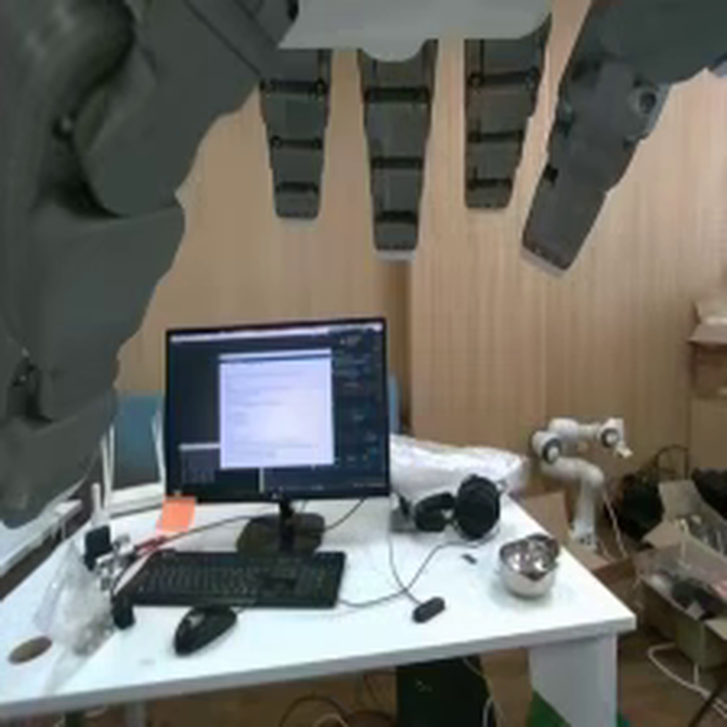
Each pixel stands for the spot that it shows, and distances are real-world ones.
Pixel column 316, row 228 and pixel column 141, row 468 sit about 1392 mm from each other.
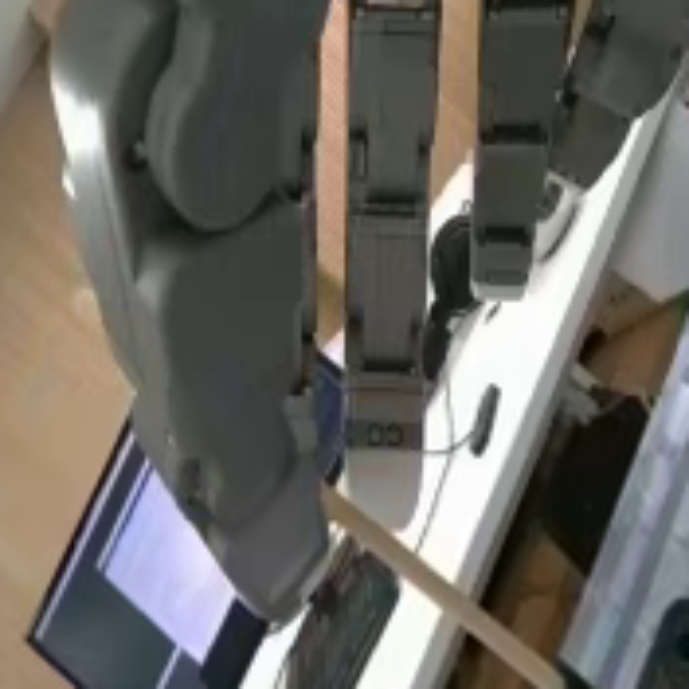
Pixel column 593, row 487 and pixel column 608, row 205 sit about 408 mm from each other.
